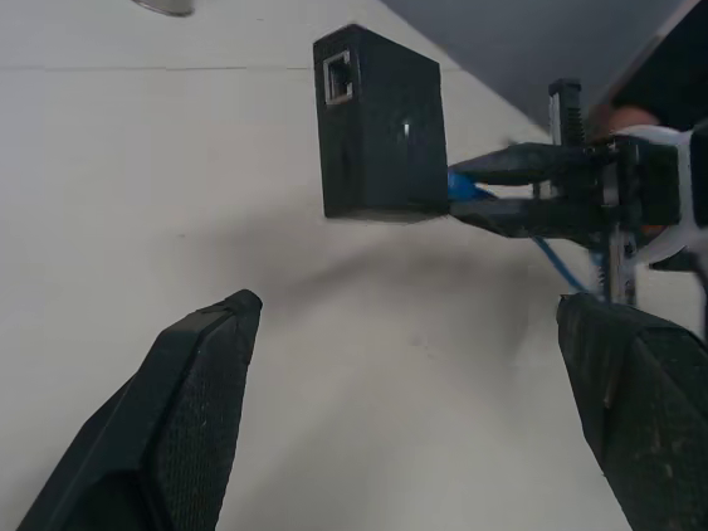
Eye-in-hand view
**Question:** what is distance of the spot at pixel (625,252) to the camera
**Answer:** That's 208 mm.

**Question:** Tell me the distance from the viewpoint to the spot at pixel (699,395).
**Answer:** The spot at pixel (699,395) sits about 60 mm away.

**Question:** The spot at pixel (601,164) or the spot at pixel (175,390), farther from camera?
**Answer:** The spot at pixel (601,164) is the more distant one.

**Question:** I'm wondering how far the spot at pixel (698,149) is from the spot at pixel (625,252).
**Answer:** My estimate is 49 mm.

